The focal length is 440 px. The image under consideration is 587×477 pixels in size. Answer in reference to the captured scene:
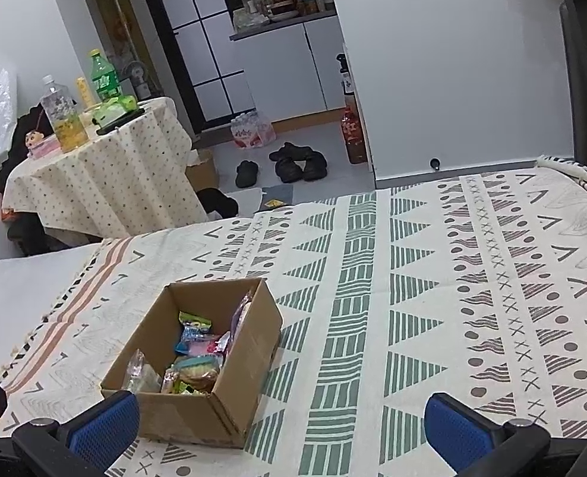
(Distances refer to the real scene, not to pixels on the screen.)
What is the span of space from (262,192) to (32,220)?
1103 mm

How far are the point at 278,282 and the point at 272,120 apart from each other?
2506mm

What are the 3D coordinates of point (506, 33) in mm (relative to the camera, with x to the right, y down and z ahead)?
(803, -798, 1417)

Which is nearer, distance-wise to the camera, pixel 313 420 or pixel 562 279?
pixel 313 420

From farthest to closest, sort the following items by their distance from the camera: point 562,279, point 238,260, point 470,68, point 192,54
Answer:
point 192,54
point 470,68
point 238,260
point 562,279

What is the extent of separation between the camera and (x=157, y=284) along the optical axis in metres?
0.821

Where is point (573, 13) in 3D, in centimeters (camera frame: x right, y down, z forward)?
(52.1, -43.8, 63.3)

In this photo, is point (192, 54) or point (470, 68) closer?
point (470, 68)

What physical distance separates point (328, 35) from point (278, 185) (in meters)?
1.145

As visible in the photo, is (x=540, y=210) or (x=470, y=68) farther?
(x=470, y=68)

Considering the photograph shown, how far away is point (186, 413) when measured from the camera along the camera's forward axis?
412mm

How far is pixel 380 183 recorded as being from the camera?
1.858 metres

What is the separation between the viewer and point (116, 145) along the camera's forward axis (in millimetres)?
1090

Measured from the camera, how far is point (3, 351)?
2.477ft

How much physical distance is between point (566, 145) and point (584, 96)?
1.081 m

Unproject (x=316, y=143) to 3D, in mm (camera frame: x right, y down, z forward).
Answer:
(141, -570, 2615)

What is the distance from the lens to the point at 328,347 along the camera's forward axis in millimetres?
546

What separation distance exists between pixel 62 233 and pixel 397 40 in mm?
1434

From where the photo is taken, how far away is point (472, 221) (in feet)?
2.280

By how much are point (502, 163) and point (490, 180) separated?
104.5cm

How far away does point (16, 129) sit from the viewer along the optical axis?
1673 mm

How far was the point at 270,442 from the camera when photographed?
438 millimetres

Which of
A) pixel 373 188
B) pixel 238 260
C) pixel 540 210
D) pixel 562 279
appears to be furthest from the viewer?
pixel 373 188
